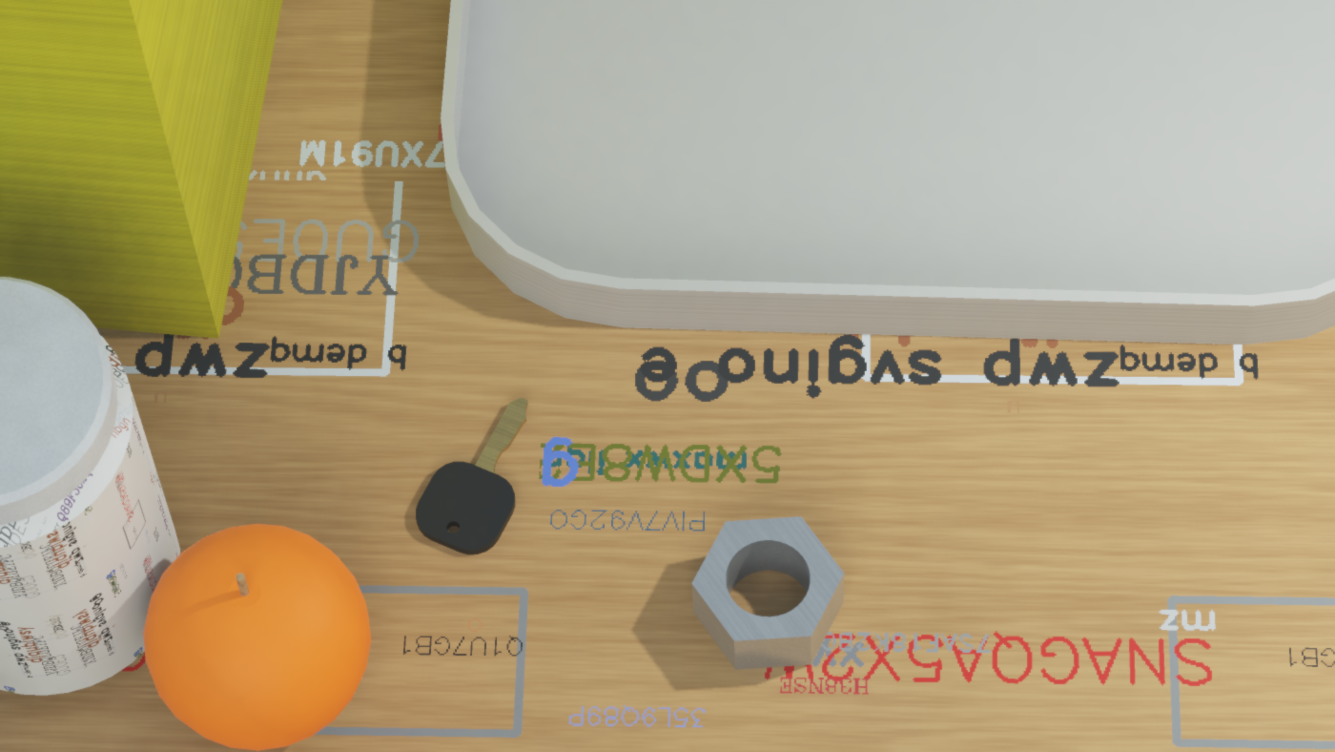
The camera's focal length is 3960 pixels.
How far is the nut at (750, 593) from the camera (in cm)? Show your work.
Real span ≈ 4.4 cm
Edges: (692, 597), (843, 588)
Apparent span = √((843 − 692)² + (597 − 588)²) = 151 px
Distance = focal length × real span / apparent span = 3960 × 4.4 / 151 = 115.4 cm
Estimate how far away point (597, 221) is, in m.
1.228
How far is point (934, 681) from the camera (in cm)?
115.4
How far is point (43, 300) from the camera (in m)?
1.081
